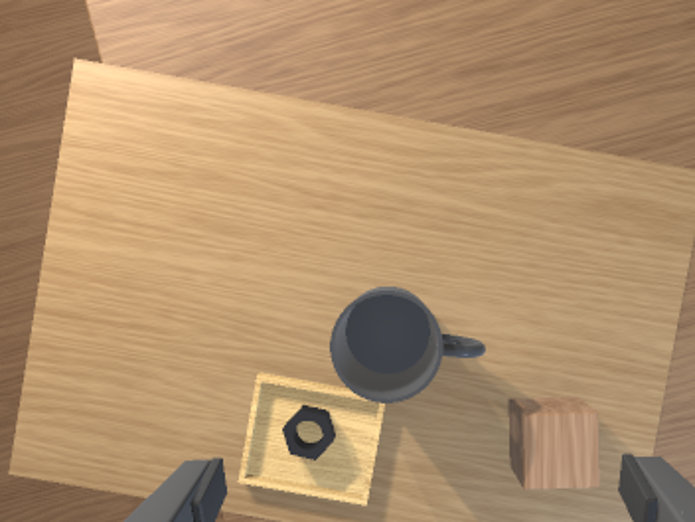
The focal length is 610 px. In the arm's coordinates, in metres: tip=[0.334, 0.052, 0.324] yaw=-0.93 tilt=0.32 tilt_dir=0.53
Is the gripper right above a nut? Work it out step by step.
Nut: at (308, 447)
Spot straight below the gripper: (400, 322)
Offset right in the image ≈ -0.080 m
Offset up in the image ≈ -0.104 m
Image right, in the arm's axes = (cos(yaw), sin(yaw)) = (cos(-0.93), sin(-0.93)) = (0.598, -0.802)
Image up, in the arm's axes = (-sin(yaw), cos(yaw)) = (0.802, 0.598)
Move = offset right × image right + offset up × image up = -0.080 × (0.598, -0.802) + (-0.104) × (0.802, 0.598) = (-0.131, 0.002) m
Target = tip + move = (0.334, 0.052) + (-0.131, 0.002) = (0.203, 0.054) m
Distance to move = √((-0.131)² + 0.002²) = 0.131 m
Lined up (within 0.02 m)? 0.131 ≥ 0.02, so no
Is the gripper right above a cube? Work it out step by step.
Cube: at (553, 443)
Spot straight below the gripper: (400, 322)
Offset right in the image ≈ 0.116 m
Offset up in the image ≈ -0.092 m
Image right, in the arm's axes = (cos(yaw), sin(yaw)) = (cos(-0.93), sin(-0.93)) = (0.598, -0.802)
Image up, in the arm's axes = (-sin(yaw), cos(yaw)) = (0.802, 0.598)
Move = offset right × image right + offset up × image up = 0.116 × (0.598, -0.802) + (-0.092) × (0.802, 0.598) = (-0.004, -0.148) m
Target = tip + move = (0.334, 0.052) + (-0.004, -0.148) = (0.330, -0.096) m
Distance to move = √((-0.004)² + (-0.148)²) = 0.148 m
Lined up (within 0.02 m)? 0.148 ≥ 0.02, so no
